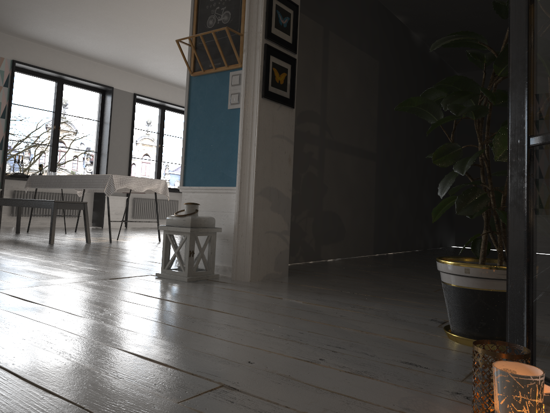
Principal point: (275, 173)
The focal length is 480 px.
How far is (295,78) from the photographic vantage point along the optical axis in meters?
3.37

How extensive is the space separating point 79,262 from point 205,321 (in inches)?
80.1

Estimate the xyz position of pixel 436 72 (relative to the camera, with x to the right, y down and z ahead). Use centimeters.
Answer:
(251, -157, 737)

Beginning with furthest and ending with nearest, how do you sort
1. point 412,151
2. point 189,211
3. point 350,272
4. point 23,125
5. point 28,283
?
point 23,125 > point 412,151 > point 350,272 > point 189,211 > point 28,283

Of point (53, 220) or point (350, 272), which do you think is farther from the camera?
point (53, 220)

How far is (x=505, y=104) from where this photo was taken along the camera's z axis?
6.65 ft

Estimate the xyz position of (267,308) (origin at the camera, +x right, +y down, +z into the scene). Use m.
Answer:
(-0.03, 0.62, 2.18)

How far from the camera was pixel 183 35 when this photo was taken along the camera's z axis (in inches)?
279

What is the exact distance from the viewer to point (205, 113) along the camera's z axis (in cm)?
338

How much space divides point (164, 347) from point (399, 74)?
5.35 meters

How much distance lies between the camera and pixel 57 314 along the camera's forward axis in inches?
74.2

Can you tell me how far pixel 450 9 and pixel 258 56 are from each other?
372 cm

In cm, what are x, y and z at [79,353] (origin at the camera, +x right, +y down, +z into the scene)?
(-58, 53, 142)

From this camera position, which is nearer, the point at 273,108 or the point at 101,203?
the point at 273,108

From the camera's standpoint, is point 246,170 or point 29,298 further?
point 246,170

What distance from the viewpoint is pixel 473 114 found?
1744 mm

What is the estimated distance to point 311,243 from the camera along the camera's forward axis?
4.38 m

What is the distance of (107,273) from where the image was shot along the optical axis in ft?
9.95

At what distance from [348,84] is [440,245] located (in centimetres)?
367

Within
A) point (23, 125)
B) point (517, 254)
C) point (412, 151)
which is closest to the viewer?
point (517, 254)

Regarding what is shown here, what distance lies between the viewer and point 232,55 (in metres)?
3.26

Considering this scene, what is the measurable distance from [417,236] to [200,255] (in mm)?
4383

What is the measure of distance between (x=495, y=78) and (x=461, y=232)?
676cm
